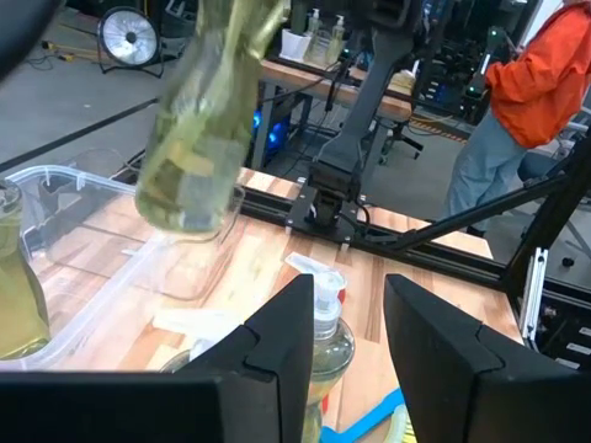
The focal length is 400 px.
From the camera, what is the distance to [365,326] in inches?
22.65

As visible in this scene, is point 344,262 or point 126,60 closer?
point 344,262

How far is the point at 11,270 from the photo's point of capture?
348 millimetres

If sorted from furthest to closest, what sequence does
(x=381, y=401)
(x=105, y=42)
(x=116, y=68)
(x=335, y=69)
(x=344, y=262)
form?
(x=116, y=68), (x=105, y=42), (x=335, y=69), (x=344, y=262), (x=381, y=401)

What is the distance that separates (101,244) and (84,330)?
25.5cm

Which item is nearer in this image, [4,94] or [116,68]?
[4,94]

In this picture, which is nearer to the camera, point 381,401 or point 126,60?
point 381,401

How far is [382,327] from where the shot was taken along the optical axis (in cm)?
57.9

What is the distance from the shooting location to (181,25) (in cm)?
441.3

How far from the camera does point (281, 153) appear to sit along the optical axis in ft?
9.675

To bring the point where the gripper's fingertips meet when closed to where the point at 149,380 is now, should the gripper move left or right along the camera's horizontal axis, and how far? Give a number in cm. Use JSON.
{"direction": "left", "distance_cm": 2.8}

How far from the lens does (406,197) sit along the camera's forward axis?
9.426ft

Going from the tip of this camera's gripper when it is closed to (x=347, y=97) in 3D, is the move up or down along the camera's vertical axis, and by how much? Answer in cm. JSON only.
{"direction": "up", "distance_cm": 59.8}

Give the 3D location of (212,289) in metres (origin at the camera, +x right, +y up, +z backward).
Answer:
(-0.118, -0.098, -0.577)

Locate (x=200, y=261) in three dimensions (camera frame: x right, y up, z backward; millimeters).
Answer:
(-146, -62, -621)

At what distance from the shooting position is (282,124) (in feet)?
9.009

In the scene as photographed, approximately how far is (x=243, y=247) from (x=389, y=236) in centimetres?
27.2

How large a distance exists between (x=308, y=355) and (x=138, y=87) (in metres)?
4.255

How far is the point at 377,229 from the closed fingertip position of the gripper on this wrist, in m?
0.684

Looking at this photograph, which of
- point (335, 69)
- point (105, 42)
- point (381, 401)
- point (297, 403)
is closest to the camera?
point (297, 403)

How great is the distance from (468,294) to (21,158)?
8.719 ft

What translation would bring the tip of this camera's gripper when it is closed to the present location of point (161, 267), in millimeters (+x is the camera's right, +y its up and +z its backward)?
(-175, -35, -377)

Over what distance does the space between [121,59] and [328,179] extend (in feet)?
12.273

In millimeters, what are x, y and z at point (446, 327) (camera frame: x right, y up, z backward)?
(28, -20, -72)

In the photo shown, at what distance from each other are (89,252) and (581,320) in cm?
82.6

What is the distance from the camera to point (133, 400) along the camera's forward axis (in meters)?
0.036

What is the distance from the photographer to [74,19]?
474.1 centimetres
